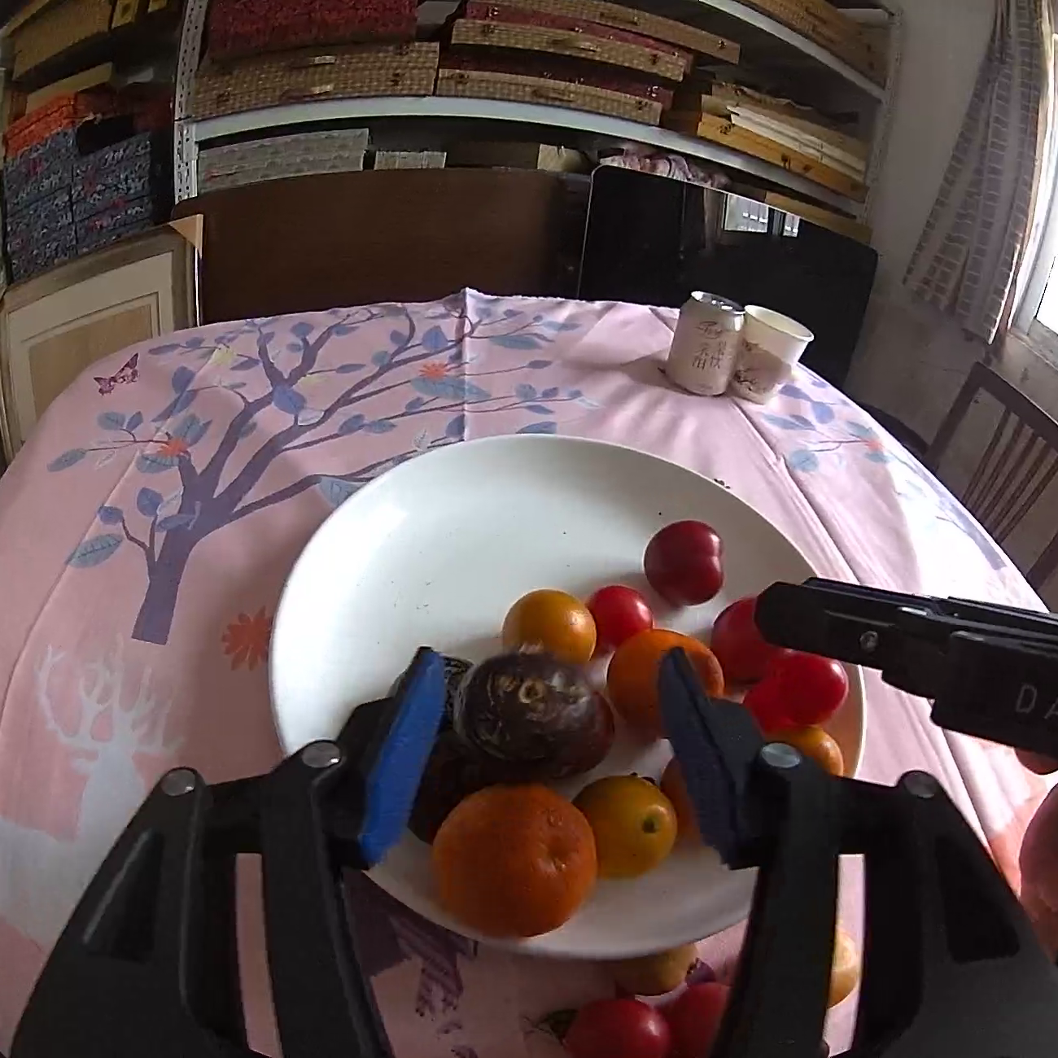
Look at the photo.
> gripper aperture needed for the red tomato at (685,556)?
1.5 inches
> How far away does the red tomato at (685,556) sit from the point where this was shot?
8.9 inches
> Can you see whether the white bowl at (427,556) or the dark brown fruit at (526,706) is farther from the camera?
The white bowl
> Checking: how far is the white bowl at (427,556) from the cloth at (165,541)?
6.5 inches
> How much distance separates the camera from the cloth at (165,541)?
9.0 inches
